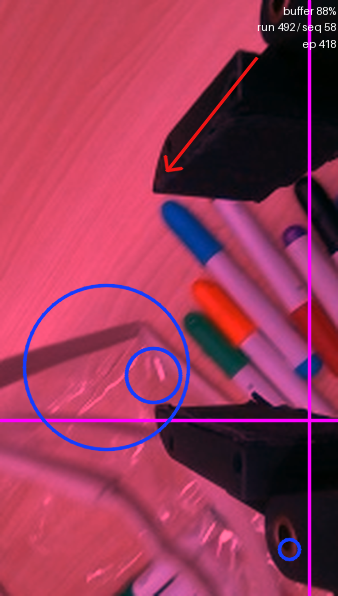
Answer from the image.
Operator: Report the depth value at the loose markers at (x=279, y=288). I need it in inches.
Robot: About 11.1 inches from the camera.
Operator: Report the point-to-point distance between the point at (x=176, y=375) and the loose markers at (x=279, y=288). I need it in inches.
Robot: 3.3 inches
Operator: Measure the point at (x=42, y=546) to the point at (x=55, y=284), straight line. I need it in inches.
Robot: Roughly 7.7 inches.
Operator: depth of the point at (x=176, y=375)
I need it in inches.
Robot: Estimated at 12.3 inches.
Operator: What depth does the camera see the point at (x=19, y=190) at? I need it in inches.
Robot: I'd estimate 14.6 inches.
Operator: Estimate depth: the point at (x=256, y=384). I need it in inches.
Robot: Approximately 11.2 inches.
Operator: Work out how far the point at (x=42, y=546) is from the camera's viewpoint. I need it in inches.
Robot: It's roughly 13.8 inches from the lens.
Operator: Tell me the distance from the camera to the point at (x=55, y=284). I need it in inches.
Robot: The depth is 14.0 inches.
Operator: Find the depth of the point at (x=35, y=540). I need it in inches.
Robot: The point at (x=35, y=540) sits about 13.9 inches away.
